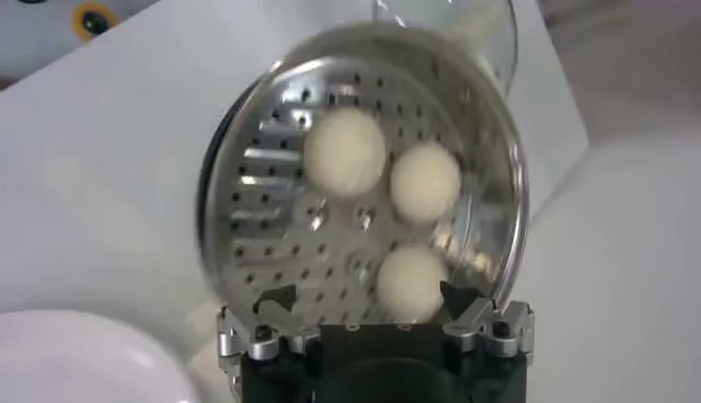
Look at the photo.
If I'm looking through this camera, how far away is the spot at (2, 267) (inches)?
About 13.6 inches.
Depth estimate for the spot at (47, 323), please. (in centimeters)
About 35.3 centimeters.
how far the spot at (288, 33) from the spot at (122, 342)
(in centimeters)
About 40.4 centimeters.
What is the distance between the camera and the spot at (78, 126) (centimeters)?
About 36.3 centimeters.
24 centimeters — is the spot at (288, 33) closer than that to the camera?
No.
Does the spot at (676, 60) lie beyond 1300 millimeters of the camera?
No.
